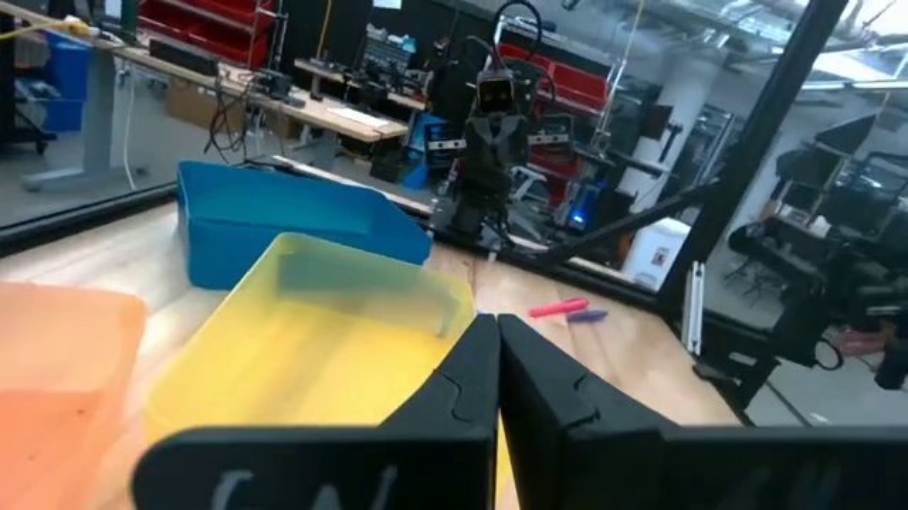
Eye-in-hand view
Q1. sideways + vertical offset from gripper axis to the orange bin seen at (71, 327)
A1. 9.3 inches to the left, 2.9 inches down.

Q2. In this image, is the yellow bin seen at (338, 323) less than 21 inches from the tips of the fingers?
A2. Yes.

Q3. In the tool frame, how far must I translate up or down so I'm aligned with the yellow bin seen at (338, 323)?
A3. 6.0 inches down.

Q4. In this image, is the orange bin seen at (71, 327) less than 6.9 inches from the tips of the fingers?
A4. No.

